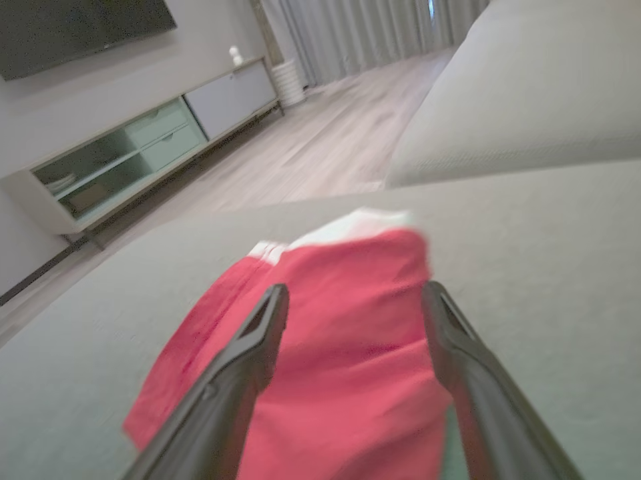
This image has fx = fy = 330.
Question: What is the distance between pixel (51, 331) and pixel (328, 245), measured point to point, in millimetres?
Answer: About 421 mm

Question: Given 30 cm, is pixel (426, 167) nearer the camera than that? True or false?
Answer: False

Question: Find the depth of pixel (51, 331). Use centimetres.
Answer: About 40.2 cm

